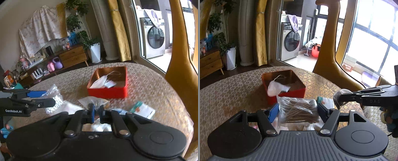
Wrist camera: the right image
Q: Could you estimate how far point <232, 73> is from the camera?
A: 130.4 centimetres
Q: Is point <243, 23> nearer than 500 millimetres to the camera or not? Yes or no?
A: no
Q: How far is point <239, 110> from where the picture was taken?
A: 34.2 centimetres
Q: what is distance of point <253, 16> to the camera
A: 109.7 centimetres
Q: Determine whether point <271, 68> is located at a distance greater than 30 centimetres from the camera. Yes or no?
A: yes
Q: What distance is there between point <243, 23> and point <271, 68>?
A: 117.5 centimetres
